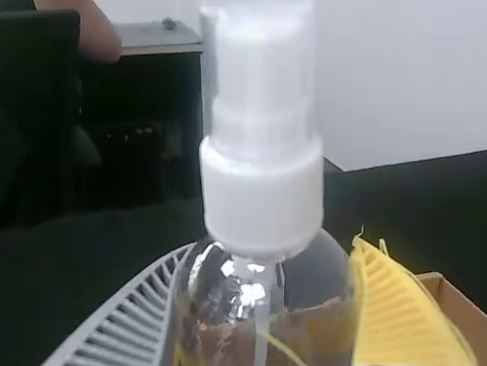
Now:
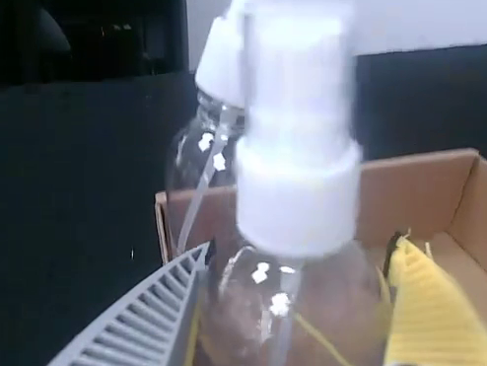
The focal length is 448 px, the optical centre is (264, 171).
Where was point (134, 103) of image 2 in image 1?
[167, 224]
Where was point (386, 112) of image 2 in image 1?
[381, 223]
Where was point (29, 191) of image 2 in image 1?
[85, 310]
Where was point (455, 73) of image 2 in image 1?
[441, 182]
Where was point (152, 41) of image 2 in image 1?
[171, 145]
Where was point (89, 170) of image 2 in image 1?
hidden
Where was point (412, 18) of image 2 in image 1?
[407, 120]
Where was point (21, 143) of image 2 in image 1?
[76, 266]
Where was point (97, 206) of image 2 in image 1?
hidden
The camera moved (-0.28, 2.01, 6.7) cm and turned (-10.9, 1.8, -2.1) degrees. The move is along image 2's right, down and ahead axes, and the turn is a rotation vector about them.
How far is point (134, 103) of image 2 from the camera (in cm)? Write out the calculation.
Same point in image 1: (167, 224)
Lens distortion: small
With the camera's turn undone = (167, 224) rotated by (10.9, -1.8, 2.1) degrees = (152, 135)
Shift in y = 135 - 103 = 32 px
Pixels from centre = 135 - 171 = -36 px
Depth = (focal length · move down - pixels from centre · move ahead) / shift = (448 · 2.01 - (-36) · 6.7) / 32 = (900.48 - (-241.2)) / 32 = 1141.68 / 32 = 35.7 cm
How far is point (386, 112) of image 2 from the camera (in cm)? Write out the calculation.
Same point in image 1: (381, 223)
Lens distortion: small
With the camera's turn undone = (381, 223) rotated by (10.9, -1.8, 2.1) degrees = (365, 141)
Shift in y = 141 - 112 = 29 px
Pixels from centre = 141 - 171 = -30 px
Depth = (focal length · move down - pixels from centre · move ahead) / shift = (448 · 2.01 - (-30) · 6.7) / 29 = (900.48 - (-201)) / 29 = 1101.48 / 29 = 38.0 cm
